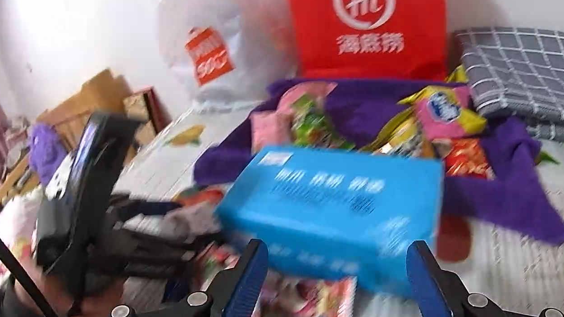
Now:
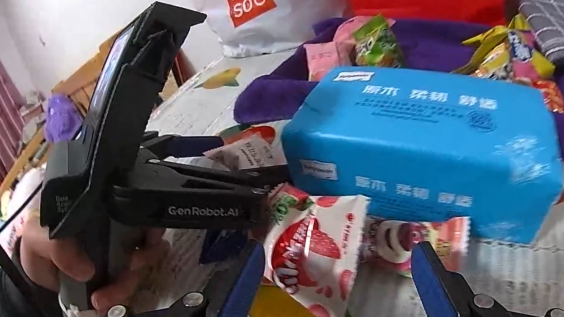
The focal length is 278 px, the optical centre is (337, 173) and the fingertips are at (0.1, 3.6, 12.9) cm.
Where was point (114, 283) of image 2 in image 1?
[87, 315]
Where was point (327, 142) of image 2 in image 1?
[244, 222]
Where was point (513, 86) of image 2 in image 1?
[411, 161]
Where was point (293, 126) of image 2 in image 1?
[224, 205]
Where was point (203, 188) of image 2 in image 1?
[148, 254]
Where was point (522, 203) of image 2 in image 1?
[396, 271]
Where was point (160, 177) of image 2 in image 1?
[120, 240]
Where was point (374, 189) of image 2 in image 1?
[284, 254]
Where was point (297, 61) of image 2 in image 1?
[243, 130]
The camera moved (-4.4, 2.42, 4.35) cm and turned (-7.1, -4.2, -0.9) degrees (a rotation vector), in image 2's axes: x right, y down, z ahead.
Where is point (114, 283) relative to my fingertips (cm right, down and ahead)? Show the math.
Same point in image 1: (87, 315)
Lens distortion: too large to triangulate
Depth by eye ≈ 12.0 cm
Right of the camera ≈ -13.8 cm
Down from the camera ≈ 6.8 cm
From the fingertips = (right, down, depth) - fingertips = (-13.8, 6.8, 12.0) - (0.1, 3.6, 12.9) = (-13.9, 3.2, -0.9) cm
Between the fingers? no
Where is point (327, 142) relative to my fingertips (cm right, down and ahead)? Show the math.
Same point in image 1: (244, 222)
Lens distortion: too large to triangulate
Depth by eye ≈ 14.1 cm
Right of the camera = (x - centre x) · depth / focal length = (327 - 337) · 14.1 / 278 = -0.5 cm
Down from the camera = (y - centre y) · depth / focal length = (142 - 173) · 14.1 / 278 = -1.6 cm
From the fingertips = (right, down, depth) - fingertips = (-0.5, -1.6, 14.1) - (0.1, 3.6, 12.9) = (-0.6, -5.2, 1.2) cm
Between the fingers? no
